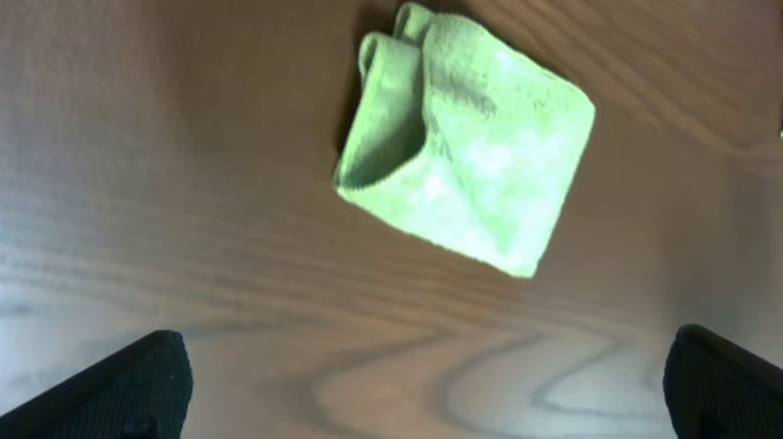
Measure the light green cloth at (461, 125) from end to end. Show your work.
True size ≈ 11.3 cm
Edge pixels: (417, 234), (497, 38)
Apparent size = √((497 - 417)² + (234 - 38)²) = 212 px
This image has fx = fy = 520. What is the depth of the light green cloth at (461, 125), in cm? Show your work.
Depth = focal length · true size / apparent size = 520 · 11.3 / 212 = 27.7 cm
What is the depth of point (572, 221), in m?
0.379
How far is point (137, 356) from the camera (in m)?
0.081
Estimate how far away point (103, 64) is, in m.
0.214
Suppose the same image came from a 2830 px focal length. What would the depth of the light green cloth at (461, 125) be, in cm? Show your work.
Depth = focal length · true size / apparent size = 2830 · 11.3 / 212 = 150.8 cm
